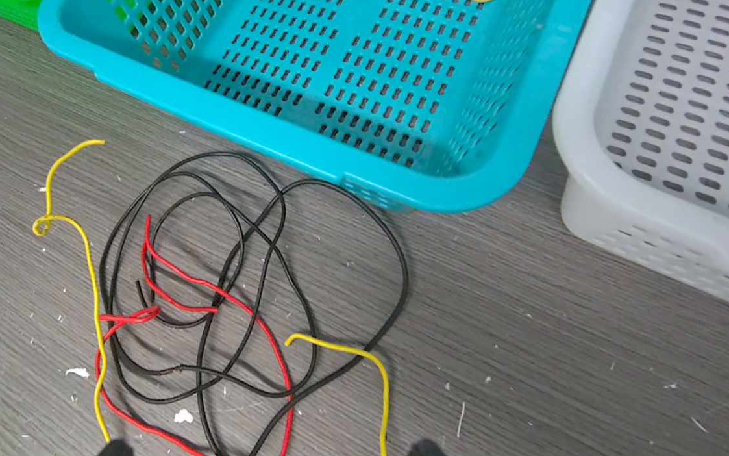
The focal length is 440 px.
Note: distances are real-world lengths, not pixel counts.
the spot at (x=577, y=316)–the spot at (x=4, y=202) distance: 0.384 m
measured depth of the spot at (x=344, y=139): 0.299 m
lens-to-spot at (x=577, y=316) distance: 0.265 m
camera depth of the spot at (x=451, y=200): 0.173 m
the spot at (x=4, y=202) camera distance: 0.280 m
